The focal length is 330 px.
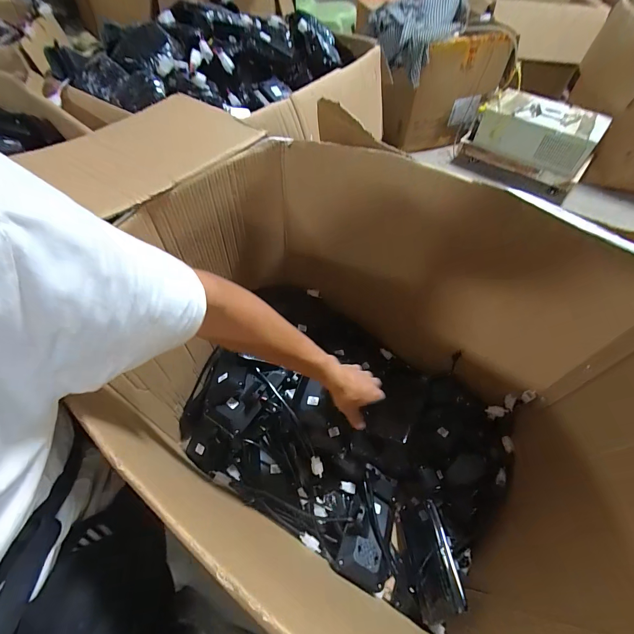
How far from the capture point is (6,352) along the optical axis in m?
0.189

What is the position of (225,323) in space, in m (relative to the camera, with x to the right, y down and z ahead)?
(-0.110, 0.008, 0.404)

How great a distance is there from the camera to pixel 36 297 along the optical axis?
0.179 meters

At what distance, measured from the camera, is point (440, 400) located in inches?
26.89

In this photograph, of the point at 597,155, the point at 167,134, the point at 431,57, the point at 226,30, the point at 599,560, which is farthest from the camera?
the point at 597,155

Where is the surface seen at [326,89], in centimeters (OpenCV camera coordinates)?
(2.1, -49.6, 72.8)

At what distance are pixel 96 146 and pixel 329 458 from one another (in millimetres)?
769

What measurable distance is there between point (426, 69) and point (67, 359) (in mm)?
1407

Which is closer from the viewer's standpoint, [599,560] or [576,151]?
[599,560]

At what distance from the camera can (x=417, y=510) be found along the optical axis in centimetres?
67.8

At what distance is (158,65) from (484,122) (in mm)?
1173

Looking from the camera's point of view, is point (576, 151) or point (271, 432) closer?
point (271, 432)

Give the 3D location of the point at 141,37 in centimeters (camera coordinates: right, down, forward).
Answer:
(-37.8, -60.3, 71.9)

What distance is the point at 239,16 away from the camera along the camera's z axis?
834 mm

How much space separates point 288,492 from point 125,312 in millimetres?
547

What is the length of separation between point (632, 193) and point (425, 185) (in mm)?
1354

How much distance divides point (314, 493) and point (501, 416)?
0.417m

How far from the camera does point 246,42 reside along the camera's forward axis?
0.689m

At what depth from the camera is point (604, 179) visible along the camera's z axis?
1.335 m

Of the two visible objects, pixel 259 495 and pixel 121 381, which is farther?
pixel 259 495

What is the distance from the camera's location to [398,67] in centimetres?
124.5

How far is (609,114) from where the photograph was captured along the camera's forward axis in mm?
1217

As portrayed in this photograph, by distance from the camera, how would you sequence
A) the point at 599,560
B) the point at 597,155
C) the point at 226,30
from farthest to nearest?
1. the point at 597,155
2. the point at 226,30
3. the point at 599,560
